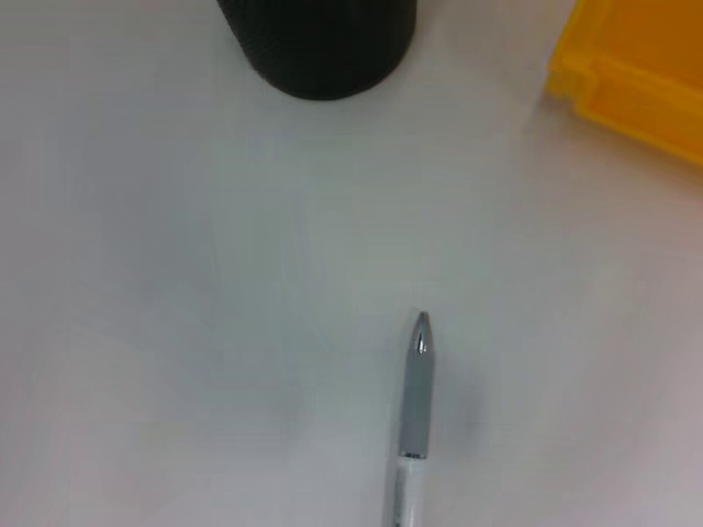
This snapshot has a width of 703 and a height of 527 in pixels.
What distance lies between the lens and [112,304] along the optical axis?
0.918ft

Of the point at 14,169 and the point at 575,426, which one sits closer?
the point at 575,426

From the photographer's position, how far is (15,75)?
11.79 inches

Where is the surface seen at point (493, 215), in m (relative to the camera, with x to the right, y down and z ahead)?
(0.055, -0.020, 0.274)

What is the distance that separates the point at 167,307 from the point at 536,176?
16.2 cm

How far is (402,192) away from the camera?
278mm

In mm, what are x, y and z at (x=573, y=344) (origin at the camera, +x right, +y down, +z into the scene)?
(85, 31, 263)

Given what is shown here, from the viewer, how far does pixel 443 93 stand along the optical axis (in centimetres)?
28.3

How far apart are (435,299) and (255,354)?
7.7cm

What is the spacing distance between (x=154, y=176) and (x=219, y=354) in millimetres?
82

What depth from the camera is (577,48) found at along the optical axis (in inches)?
8.74

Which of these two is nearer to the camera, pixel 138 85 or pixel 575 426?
pixel 575 426

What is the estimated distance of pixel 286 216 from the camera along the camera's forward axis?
28.0 centimetres

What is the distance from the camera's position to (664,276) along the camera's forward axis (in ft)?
0.868

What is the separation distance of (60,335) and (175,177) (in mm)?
81

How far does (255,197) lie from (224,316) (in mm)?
52

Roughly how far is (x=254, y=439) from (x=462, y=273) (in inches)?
4.22

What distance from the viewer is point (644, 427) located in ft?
0.840

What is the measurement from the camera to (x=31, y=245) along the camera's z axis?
0.941 feet

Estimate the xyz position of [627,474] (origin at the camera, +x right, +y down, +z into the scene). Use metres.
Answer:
(0.102, 0.079, 0.254)
